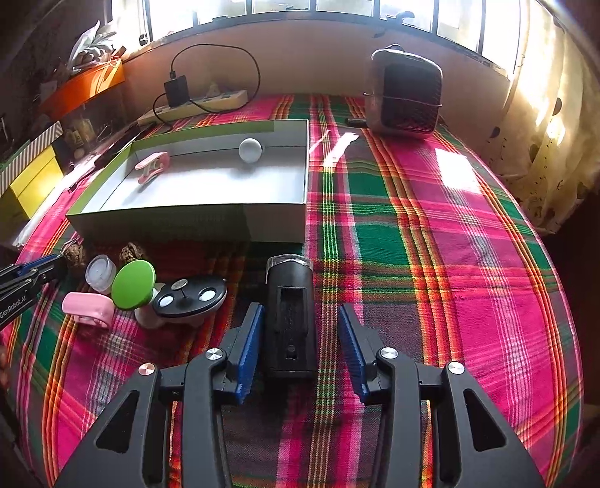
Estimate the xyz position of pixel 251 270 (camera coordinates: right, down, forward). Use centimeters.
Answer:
(-3.0, 1.2, 14.6)

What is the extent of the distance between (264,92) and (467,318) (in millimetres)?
570

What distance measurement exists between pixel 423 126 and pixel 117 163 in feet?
1.37

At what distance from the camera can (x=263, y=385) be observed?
102 mm

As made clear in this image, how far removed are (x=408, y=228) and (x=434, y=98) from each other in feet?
0.74

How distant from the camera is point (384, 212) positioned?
17.8 cm

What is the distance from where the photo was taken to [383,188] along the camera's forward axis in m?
0.20

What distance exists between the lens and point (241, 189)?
19.8 cm

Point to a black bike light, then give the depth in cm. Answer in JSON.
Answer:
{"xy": [291, 312], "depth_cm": 10.7}

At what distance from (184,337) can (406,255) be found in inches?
6.14

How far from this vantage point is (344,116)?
34.0 cm

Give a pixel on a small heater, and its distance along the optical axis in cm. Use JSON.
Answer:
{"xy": [403, 100], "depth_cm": 23.2}

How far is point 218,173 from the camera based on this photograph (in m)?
0.22

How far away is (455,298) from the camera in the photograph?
0.425 feet

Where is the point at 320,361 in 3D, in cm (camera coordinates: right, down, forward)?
(1.2, 5.7, 11.0)

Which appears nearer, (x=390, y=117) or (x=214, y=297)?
(x=214, y=297)

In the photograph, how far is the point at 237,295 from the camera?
0.14 meters

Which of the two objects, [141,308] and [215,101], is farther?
[215,101]

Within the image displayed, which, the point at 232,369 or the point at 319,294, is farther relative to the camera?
the point at 319,294
